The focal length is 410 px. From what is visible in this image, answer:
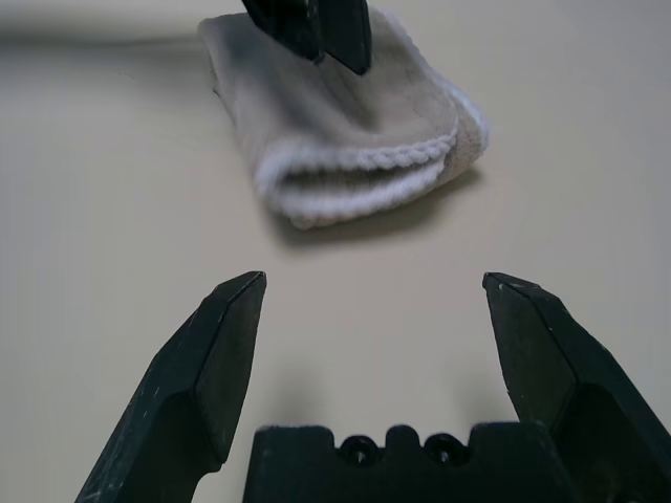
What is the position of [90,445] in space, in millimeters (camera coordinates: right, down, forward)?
(-79, 64, 136)

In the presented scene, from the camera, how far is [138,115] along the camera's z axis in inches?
9.14

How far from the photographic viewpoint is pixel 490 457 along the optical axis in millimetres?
61

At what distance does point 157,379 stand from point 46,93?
0.747ft

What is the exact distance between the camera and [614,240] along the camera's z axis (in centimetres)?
25.1

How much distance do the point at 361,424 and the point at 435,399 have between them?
0.111 feet

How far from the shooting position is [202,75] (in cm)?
26.6

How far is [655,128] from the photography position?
13.71 inches

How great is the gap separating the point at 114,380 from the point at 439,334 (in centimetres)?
13.3

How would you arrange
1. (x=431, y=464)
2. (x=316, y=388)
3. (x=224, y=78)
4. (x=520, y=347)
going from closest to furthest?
(x=431, y=464)
(x=520, y=347)
(x=316, y=388)
(x=224, y=78)

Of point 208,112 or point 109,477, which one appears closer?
point 109,477

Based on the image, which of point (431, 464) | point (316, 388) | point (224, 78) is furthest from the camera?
point (224, 78)

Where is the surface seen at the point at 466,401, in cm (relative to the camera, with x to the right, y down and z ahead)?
(5.6, 6.2, 17.1)

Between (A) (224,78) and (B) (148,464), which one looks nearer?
(B) (148,464)

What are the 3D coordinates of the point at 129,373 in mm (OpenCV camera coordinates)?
(-74, 44, 152)

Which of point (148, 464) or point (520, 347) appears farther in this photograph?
point (520, 347)

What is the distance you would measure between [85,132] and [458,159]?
20.4 centimetres

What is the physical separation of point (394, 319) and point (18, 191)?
0.596 ft

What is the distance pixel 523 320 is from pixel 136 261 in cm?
15.3

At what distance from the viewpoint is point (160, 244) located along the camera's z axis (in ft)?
0.610

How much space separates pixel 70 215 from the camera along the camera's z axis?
0.186m

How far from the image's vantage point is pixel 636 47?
451 millimetres

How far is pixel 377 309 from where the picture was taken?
7.42 inches
